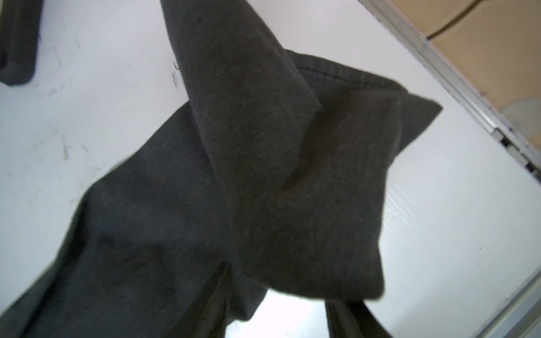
Prompt: 0.1 metres: is point (51, 228) farther than that from the camera?
Response: Yes

Prompt: From point (51, 228), how far is point (53, 319) in meters? Leave out the unit.
Response: 0.067

Prompt: quick q: point (390, 76) under 0.07 metres from the cam?
Response: No

Prompt: What's the difference between how far point (388, 53) is and how far point (358, 311) is from the camera in meters? Leave out the unit.
Response: 0.109

